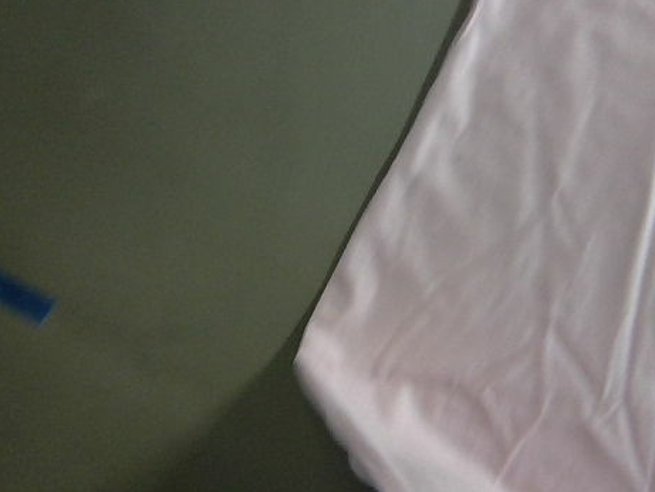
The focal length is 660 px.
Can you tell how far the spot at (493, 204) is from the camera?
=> 27.3cm.
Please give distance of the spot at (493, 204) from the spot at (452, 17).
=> 7.9cm.
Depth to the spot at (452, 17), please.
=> 26.7cm.
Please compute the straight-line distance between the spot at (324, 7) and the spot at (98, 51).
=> 9.0cm.
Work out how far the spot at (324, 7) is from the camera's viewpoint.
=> 26.2cm.
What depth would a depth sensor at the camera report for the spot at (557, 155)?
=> 27.5cm.
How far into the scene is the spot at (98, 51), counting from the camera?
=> 25.5cm.
